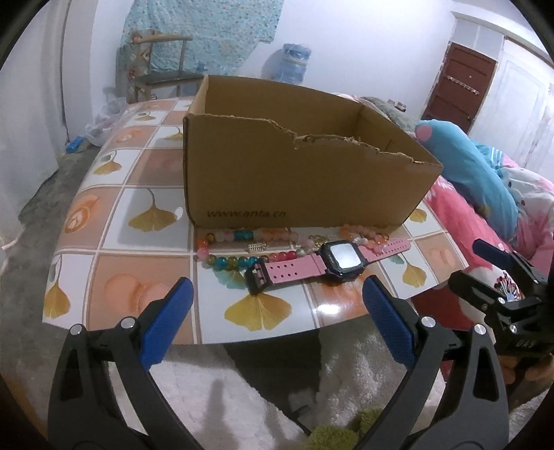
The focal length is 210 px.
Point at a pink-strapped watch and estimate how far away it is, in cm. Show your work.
Pixel: (341, 261)
Edges: (325, 243), (330, 278)
Size in the image = √((330 − 325)² + (278 − 243)²) = 35 px
True size ≈ 3.5 cm
Depth = focal length × true size ÷ size in the image = 210 × 3.5 ÷ 35 = 21.0 cm
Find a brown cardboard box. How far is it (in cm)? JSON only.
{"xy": [274, 153], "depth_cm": 15.6}
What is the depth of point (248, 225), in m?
0.212
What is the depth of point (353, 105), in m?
0.344
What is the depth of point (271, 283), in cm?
16.6
